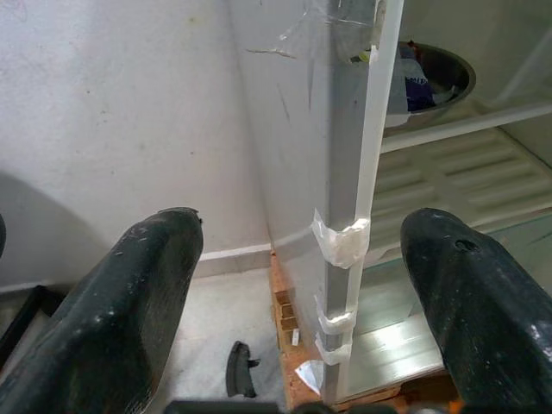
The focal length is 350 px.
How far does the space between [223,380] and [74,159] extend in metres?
0.57

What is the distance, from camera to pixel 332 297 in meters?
0.30

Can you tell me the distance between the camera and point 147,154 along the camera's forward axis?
0.69 m

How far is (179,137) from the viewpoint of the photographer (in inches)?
26.75

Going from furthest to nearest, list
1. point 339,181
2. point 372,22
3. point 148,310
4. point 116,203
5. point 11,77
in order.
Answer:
point 116,203, point 11,77, point 339,181, point 372,22, point 148,310

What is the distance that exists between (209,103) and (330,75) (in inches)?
20.70

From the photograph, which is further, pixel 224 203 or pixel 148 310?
pixel 224 203

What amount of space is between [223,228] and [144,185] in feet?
0.72

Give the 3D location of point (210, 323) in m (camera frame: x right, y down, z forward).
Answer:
(-0.175, 0.293, 0.898)

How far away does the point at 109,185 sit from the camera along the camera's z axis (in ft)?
2.39

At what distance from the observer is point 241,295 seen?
93.6 cm

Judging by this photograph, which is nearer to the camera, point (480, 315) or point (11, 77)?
point (480, 315)

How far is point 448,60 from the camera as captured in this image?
1.172 ft

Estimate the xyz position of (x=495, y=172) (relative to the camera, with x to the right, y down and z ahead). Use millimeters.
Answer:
(299, -50, 484)

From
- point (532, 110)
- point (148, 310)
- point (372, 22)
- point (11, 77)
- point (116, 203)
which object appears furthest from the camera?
point (116, 203)

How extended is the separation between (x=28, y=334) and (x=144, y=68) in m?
0.75

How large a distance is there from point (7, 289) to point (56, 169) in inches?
17.42

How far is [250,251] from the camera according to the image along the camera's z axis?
93.4 centimetres

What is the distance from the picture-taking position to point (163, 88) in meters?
0.61

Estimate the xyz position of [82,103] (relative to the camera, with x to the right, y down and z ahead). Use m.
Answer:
(-0.341, -0.183, 0.605)

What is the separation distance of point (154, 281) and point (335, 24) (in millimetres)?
121

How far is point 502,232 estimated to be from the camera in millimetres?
454

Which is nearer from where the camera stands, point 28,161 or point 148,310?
point 148,310
